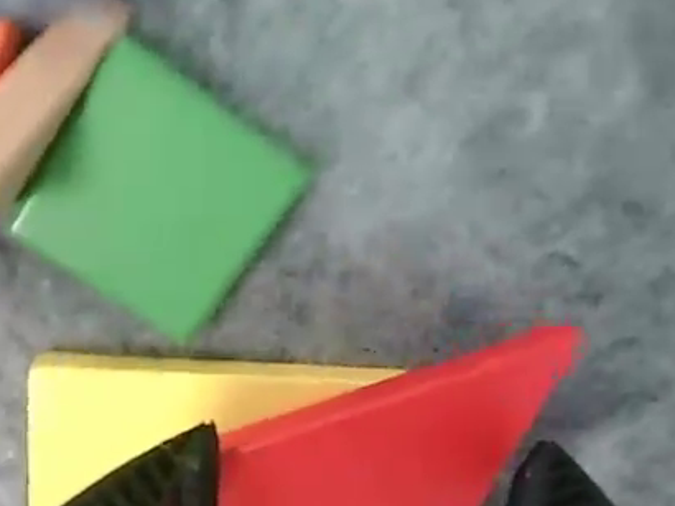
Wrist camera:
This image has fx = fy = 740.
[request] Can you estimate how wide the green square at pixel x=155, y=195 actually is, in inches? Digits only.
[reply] 1.3
